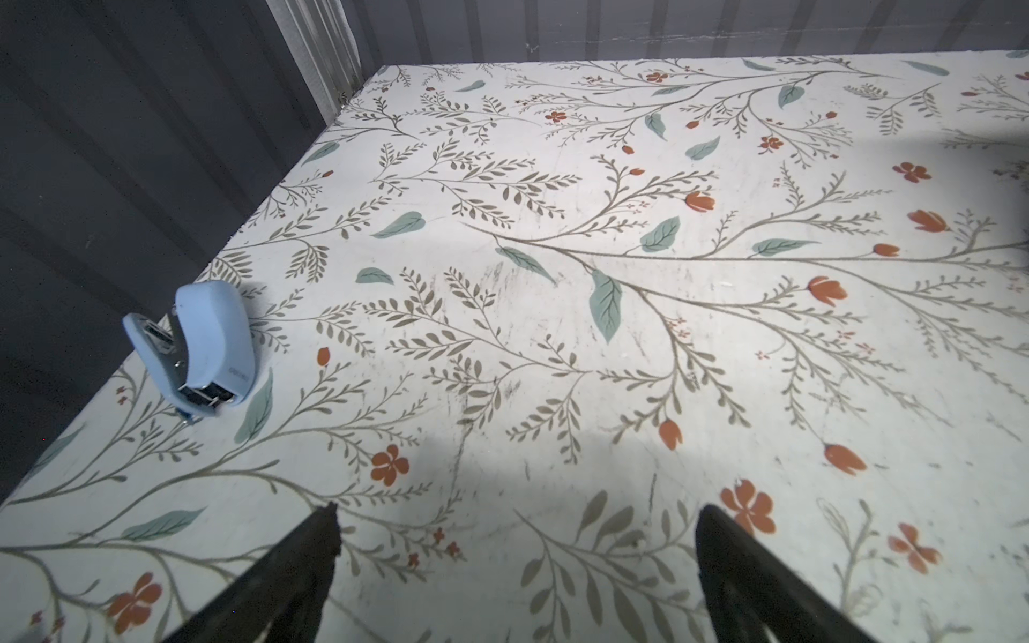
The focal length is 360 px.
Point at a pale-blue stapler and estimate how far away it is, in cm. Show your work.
Position in the image: (198, 360)
Edges: (175, 298), (228, 403)
Size in the image = √((228 - 175)² + (403 - 298)²) = 118 px
Actual size ≈ 5.1 cm
Depth = focal length × actual size / size in the image = 360 × 5.1 / 118 = 15.6 cm
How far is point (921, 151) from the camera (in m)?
0.207
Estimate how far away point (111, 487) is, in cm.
14.5
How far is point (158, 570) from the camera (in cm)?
12.7
